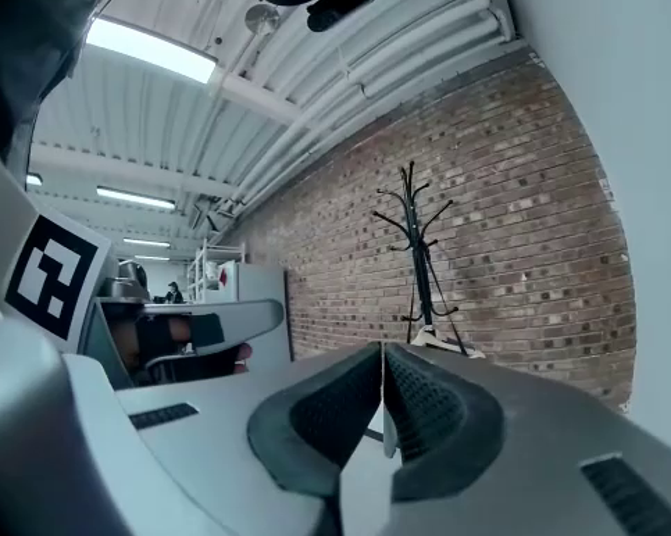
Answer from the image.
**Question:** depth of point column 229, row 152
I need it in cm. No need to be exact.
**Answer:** 231 cm

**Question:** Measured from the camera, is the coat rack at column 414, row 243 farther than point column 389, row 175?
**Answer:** no

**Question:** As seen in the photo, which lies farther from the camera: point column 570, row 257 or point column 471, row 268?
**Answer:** point column 471, row 268

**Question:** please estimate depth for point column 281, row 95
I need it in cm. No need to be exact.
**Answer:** 153 cm

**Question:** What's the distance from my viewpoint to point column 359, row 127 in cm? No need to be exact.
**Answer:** 156 cm

